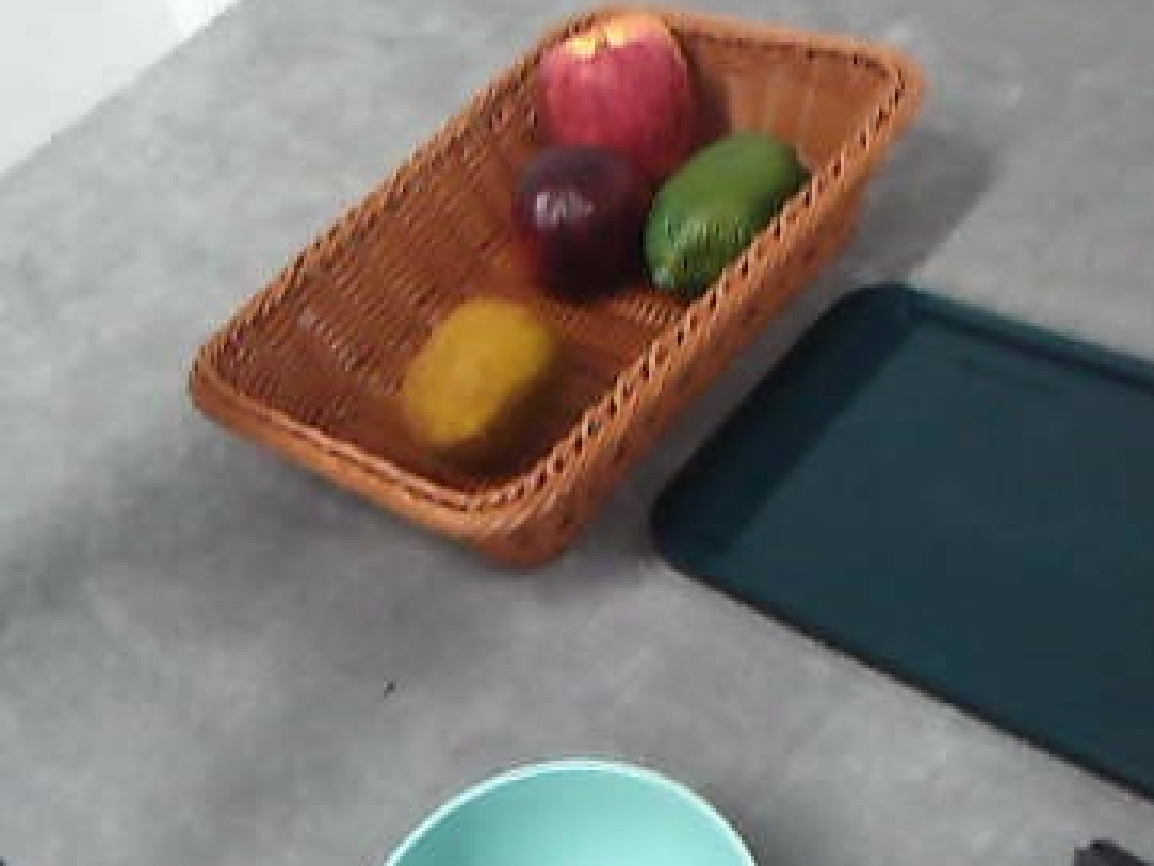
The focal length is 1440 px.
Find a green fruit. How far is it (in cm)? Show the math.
Position in the image: (727, 190)
Endpoints: (651, 271), (779, 142)
Span in the image = √((779 − 651)² + (271 − 142)²) = 182 px
Physical span ≈ 7.3 cm
Depth = focal length × physical span ÷ span in the image = 1440 × 7.3 ÷ 182 = 57.8 cm
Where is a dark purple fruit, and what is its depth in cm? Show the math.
Position in the image: (580, 206)
Endpoints: (583, 148), (583, 295)
Span in the image = 295 − 148 = 147 px
Physical span ≈ 6.0 cm
Depth = focal length × physical span ÷ span in the image = 1440 × 6.0 ÷ 147 = 58.8 cm
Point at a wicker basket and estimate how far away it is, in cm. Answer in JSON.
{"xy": [308, 359], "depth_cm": 62.0}
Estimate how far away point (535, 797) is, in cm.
43.2
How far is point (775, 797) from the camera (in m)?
0.47
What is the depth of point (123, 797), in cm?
53.0
